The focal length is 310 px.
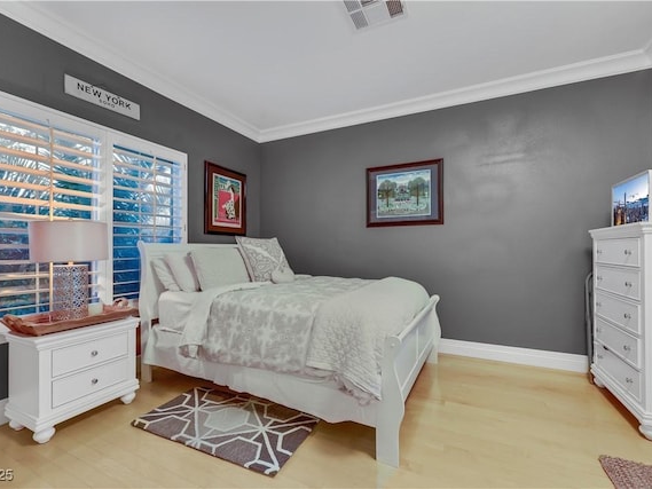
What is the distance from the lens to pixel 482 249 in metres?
3.10

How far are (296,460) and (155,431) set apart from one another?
33.9 inches

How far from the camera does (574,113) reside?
2.79 meters

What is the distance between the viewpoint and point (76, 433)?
1.75 metres

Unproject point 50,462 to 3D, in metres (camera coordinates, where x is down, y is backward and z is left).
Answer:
(1.09, -1.52, 1.38)

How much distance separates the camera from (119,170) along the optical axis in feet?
8.20

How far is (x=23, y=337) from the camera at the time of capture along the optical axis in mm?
1654

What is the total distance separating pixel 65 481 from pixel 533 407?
8.83ft

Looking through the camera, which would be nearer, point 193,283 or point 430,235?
point 193,283

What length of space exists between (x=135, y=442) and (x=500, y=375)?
2698 millimetres

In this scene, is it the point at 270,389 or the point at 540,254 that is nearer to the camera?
the point at 270,389

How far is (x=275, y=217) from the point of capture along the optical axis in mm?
4150

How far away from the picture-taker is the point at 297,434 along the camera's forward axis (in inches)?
70.3

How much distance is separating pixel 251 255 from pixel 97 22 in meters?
2.02

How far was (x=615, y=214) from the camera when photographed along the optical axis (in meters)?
2.40

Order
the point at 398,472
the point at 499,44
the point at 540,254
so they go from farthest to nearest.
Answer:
the point at 540,254, the point at 499,44, the point at 398,472

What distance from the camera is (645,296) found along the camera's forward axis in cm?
183

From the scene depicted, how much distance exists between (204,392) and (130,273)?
117 cm

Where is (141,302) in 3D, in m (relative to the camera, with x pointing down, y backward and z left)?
(0.46, -2.44, 1.47)

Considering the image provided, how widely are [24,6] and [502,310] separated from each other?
4.27 meters

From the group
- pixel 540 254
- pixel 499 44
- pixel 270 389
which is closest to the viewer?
pixel 270 389

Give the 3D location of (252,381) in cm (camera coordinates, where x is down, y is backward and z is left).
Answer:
(86, -195, 46)

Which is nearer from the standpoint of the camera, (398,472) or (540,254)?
(398,472)
